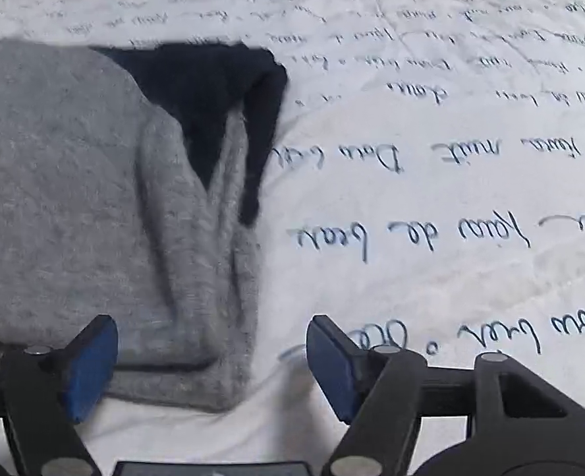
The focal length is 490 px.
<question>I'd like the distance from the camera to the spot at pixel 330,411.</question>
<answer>0.163 meters, roughly.</answer>
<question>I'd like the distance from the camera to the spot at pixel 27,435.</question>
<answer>0.060 meters, roughly.</answer>
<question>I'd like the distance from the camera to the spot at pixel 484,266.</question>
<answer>0.213 meters, roughly.</answer>
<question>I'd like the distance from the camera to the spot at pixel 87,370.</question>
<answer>0.091 meters, roughly.</answer>
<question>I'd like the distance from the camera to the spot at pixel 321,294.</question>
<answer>0.202 meters, roughly.</answer>
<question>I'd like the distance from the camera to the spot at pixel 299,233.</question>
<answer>0.231 meters, roughly.</answer>
